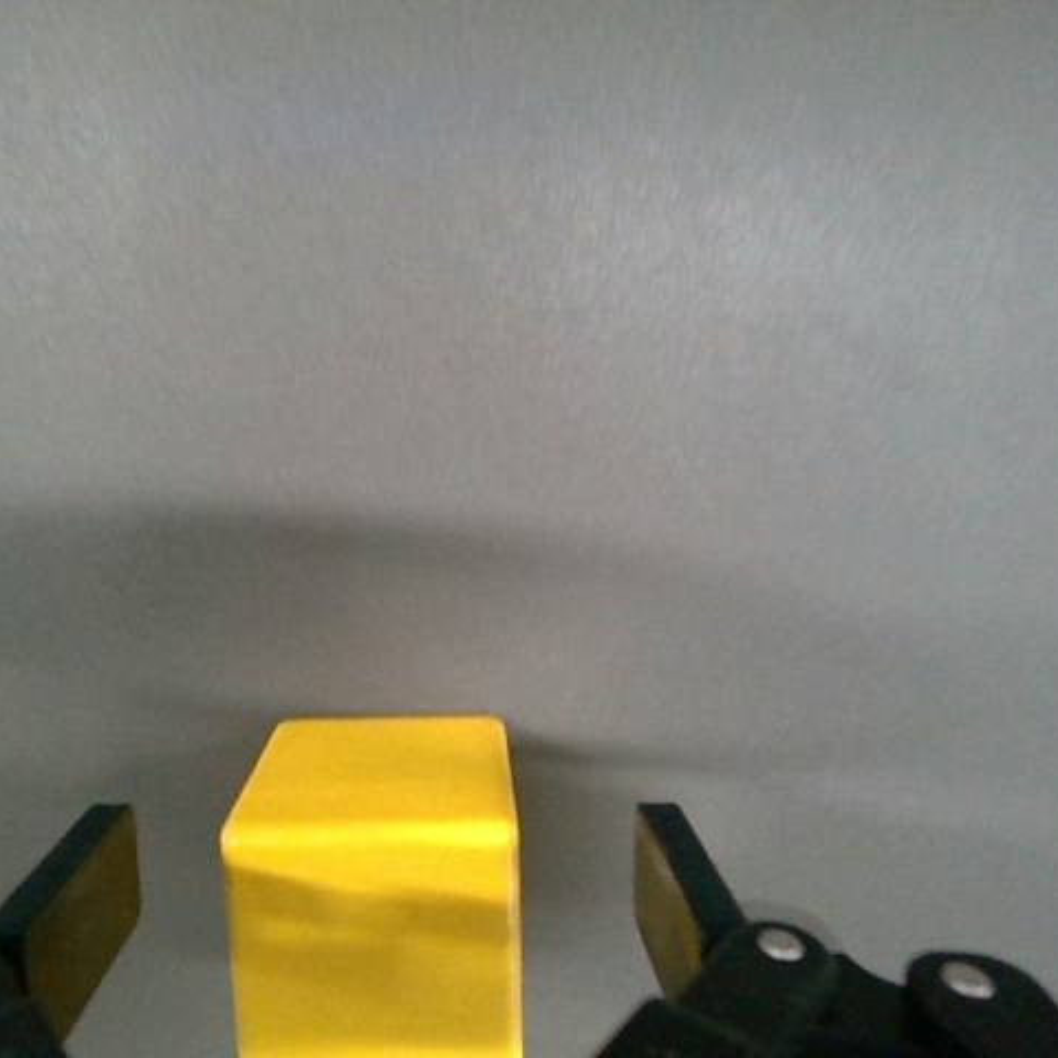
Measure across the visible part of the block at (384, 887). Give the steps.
Physical size ≈ 4.5 cm
Opposite edges: (228, 890), (519, 886)
Size in the image = √((519 − 228)² + (890 − 886)²) = 291 px
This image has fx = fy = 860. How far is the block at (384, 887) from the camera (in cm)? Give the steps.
Distance from the camera = focal length × physical size ÷ size in the image = 860 × 4.5 ÷ 291 = 13.3 cm
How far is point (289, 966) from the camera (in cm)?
13.1
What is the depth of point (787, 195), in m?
0.171
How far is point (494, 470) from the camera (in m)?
0.179
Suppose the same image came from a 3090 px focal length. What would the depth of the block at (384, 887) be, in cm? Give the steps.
Distance from the camera = focal length × physical size ÷ size in the image = 3090 × 4.5 ÷ 291 = 47.8 cm
